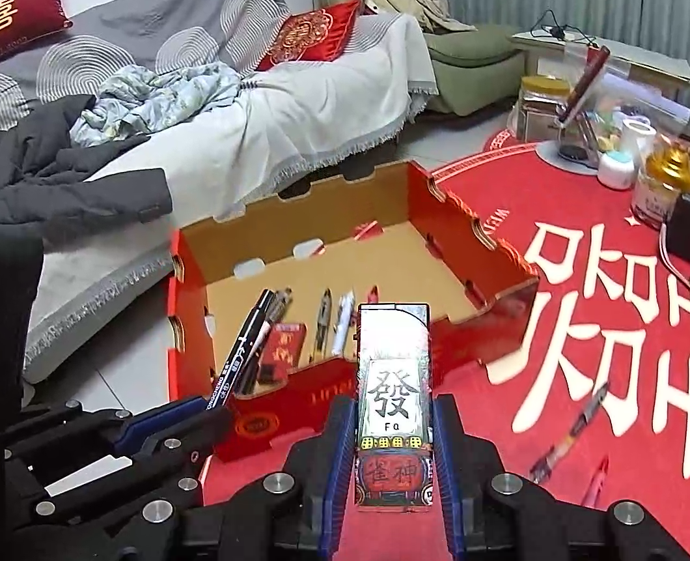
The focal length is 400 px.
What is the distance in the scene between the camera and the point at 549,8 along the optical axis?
1.745m

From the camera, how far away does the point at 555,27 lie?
51.76 inches

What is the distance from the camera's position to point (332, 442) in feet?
0.306

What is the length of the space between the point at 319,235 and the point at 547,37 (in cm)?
148.3

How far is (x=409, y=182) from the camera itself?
0.475 meters

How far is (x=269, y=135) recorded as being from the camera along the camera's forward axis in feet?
3.544

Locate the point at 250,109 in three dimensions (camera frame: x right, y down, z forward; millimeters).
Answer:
(-279, -486, 1053)

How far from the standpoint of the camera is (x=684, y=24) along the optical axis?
1.233m

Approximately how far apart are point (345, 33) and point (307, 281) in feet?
4.373

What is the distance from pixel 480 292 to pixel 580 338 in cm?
11.2

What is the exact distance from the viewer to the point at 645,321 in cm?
33.7

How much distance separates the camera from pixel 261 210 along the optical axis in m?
0.449

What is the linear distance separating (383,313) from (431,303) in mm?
280

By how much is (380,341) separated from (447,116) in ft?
6.997

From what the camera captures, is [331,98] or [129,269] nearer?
[129,269]

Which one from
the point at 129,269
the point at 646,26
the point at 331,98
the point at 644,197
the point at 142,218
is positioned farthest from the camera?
the point at 646,26

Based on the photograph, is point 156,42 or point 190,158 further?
point 156,42

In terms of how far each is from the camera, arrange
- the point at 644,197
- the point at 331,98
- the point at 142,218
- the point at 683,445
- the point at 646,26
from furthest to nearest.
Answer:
the point at 646,26 > the point at 331,98 > the point at 142,218 > the point at 644,197 > the point at 683,445

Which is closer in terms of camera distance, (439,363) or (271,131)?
(439,363)

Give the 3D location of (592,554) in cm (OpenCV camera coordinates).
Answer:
(4.7, 5.4, 5.4)

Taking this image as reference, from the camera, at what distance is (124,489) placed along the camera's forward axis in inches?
4.01

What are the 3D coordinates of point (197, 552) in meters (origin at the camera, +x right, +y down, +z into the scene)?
(-0.032, 0.054, 0.064)
